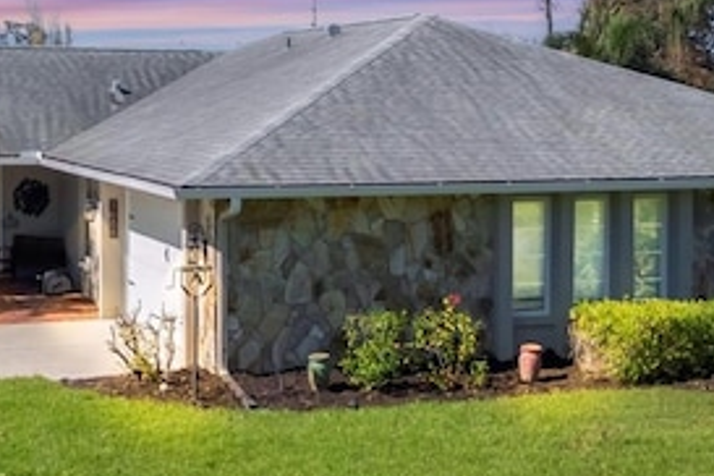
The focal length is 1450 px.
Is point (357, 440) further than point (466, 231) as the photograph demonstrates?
No

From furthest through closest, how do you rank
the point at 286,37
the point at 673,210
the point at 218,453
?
the point at 286,37, the point at 673,210, the point at 218,453

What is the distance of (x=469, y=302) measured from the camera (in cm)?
1573

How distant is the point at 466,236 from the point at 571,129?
234 cm

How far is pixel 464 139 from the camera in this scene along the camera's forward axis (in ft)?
53.6

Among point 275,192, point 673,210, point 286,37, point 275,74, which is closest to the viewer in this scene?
point 275,192

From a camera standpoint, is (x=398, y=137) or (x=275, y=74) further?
(x=275, y=74)

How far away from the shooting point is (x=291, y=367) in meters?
14.9

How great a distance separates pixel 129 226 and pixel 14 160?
4928 millimetres

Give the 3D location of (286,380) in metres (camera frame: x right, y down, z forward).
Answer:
(-0.71, 1.43, 14.45)

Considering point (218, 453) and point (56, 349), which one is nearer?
point (218, 453)

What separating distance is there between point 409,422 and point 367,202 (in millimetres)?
3451

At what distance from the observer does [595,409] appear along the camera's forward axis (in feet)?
42.8

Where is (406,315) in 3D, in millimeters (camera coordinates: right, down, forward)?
(517, 813, 15204)

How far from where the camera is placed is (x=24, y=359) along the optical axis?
16.3 meters

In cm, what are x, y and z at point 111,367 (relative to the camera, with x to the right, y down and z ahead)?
(-271, 142, 1575)

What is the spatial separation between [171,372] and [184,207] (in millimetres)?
1729

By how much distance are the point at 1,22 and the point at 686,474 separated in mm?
36229

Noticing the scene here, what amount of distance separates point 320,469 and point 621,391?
4.71 metres

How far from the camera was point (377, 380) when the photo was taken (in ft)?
46.6

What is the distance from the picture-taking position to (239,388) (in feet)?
46.0

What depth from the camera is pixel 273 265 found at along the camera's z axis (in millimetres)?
14778

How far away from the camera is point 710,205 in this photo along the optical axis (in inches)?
666
